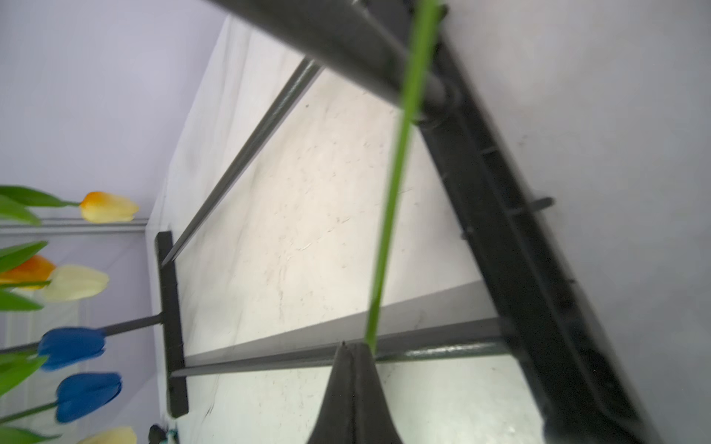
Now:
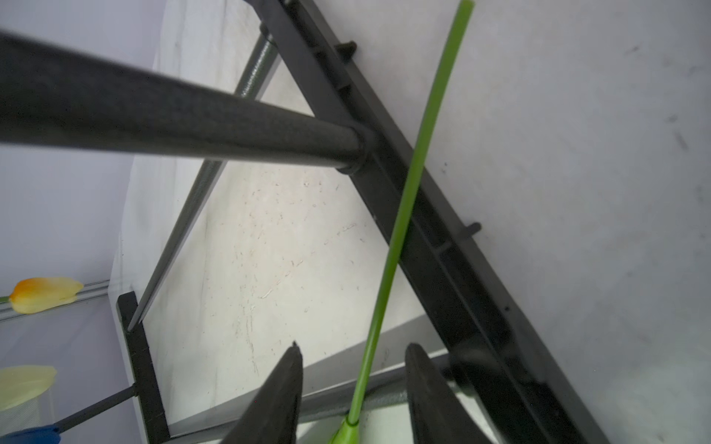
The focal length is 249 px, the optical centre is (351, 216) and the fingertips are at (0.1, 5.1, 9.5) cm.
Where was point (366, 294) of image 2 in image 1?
[410, 257]
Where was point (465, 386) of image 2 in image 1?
[517, 350]
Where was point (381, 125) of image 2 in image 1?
[466, 87]
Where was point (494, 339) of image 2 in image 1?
[557, 306]
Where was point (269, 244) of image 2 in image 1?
[316, 199]
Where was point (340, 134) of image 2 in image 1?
[432, 82]
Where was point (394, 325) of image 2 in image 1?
[435, 290]
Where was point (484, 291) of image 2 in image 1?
[552, 259]
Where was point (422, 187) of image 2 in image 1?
[502, 151]
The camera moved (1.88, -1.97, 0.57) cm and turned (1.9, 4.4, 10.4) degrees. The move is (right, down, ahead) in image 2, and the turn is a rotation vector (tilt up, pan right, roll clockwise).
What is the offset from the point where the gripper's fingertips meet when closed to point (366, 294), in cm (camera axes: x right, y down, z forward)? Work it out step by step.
Match in image 1: (410, 257)
Lens distortion: small
With the camera's turn undone = (410, 257) rotated by (-1.9, -4.4, -10.4) degrees = (398, 255)
Disparity in y = 255 - 294 = -39 px
Pixels from centre = 255 - 216 = 39 px
Depth = (focal length * move down - pixels from centre * move ahead) / disparity = (249 * (-1.97) - 39 * 0.57) / (-39) = (-490.53 - 22.23) / (-39) = -512.76 / (-39) = 13.1 cm
Right of the camera ~ 0.8 cm
Down from the camera ~ 3.8 cm
From the fingertips = (right, down, depth) - fingertips = (0.8, 3.8, 13.1) - (0.1, 5.1, 9.5) = (0.7, -1.3, 3.6) cm
Between the fingers? no
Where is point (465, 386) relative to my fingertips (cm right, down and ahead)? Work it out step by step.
Match in image 1: (517, 350)
Lens distortion: small
With the camera's turn undone = (517, 350) rotated by (-1.9, -4.4, -10.4) degrees = (514, 324)
Disparity in y = 324 - 386 = -62 px
Pixels from centre = 324 - 216 = 108 px
Depth = (focal length * move down - pixels from centre * move ahead) / disparity = (249 * (-1.97) - 108 * 0.57) / (-62) = (-490.53 - 61.56) / (-62) = -552.09 / (-62) = 8.9 cm
Right of the camera ~ 4.1 cm
Down from the camera ~ 5.7 cm
From the fingertips = (right, down, depth) - fingertips = (4.1, 5.7, 8.9) - (0.1, 5.1, 9.5) = (4.0, 0.6, -0.6) cm
Between the fingers? maybe
